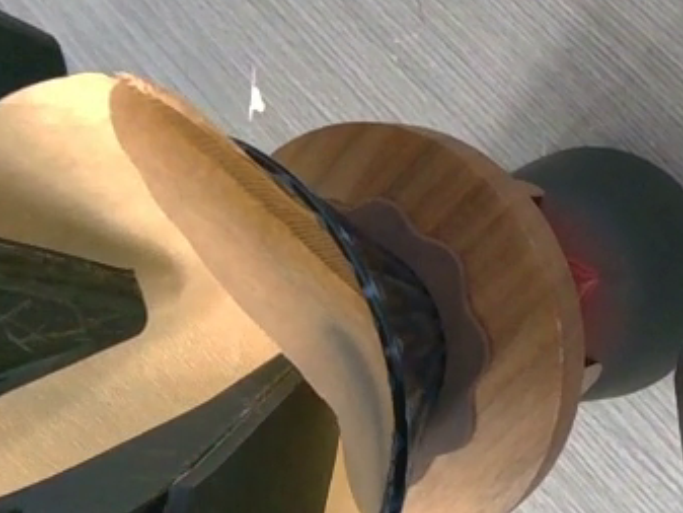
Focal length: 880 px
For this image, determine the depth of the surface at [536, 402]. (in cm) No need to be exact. 18 cm
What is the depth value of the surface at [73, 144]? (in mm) 140 mm
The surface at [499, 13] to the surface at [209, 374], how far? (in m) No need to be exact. 0.22 m
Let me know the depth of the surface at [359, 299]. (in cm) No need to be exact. 14 cm
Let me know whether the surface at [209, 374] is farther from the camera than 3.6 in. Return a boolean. true
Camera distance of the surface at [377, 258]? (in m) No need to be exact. 0.17 m
